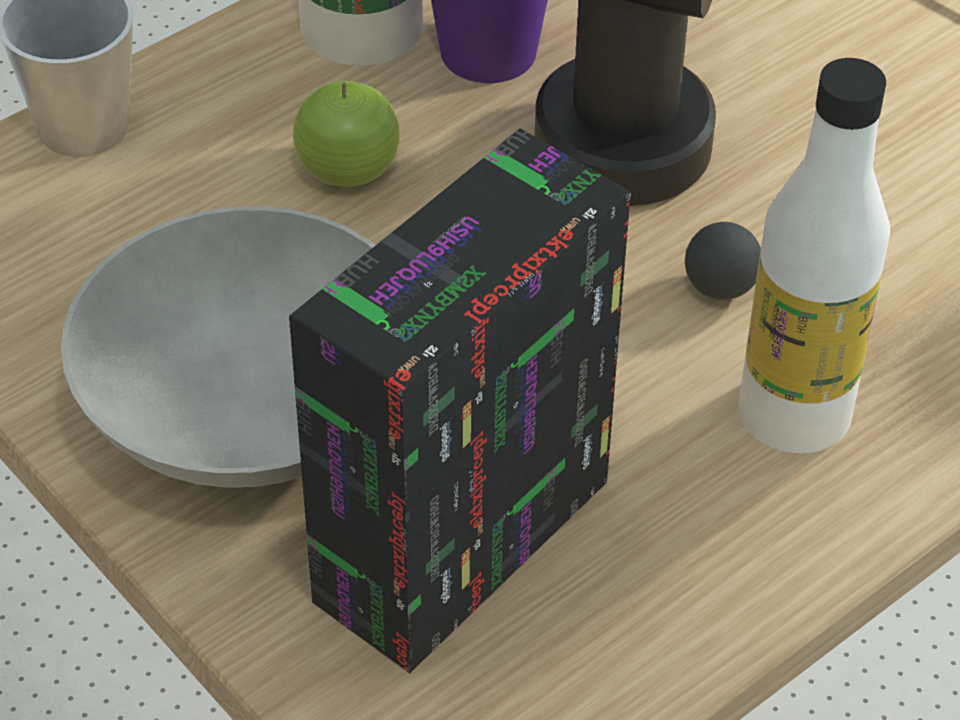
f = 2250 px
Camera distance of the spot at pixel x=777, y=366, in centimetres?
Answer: 113.0cm
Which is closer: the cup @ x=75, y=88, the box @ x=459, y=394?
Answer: the box
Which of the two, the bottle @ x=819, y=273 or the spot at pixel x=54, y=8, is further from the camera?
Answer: the spot at pixel x=54, y=8
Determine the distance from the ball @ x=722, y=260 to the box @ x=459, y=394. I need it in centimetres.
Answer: 29.0cm
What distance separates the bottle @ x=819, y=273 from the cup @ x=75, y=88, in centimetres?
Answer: 44.8cm
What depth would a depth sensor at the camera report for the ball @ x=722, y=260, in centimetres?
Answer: 121.3cm
